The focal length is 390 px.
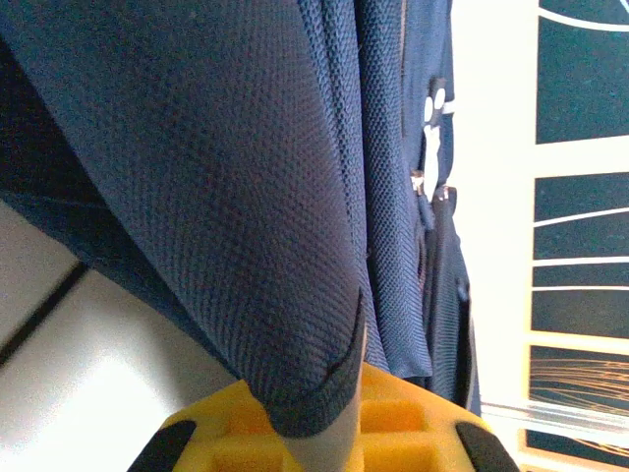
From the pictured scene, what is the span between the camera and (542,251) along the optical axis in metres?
0.50

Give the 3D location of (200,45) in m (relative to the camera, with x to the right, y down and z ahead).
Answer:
(-0.016, -0.027, 0.054)

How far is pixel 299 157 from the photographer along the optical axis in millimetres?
64

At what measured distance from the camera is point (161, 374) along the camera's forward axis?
0.12 meters

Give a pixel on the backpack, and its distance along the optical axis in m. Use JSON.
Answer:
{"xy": [226, 177], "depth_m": 0.056}

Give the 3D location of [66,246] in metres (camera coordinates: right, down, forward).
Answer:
(-0.056, 0.002, 0.088)

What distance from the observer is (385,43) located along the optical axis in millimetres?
110

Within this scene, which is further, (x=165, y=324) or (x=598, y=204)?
(x=598, y=204)

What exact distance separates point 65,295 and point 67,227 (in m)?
0.02

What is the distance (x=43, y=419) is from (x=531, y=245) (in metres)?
0.54

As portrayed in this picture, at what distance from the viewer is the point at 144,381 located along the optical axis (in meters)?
0.11

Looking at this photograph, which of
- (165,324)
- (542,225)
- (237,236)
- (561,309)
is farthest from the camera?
(561,309)

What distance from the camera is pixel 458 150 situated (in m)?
0.43

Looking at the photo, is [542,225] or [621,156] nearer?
[621,156]

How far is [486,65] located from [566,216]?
0.702 ft

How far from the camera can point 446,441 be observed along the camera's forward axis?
0.06 metres

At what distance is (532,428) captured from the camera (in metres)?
0.77
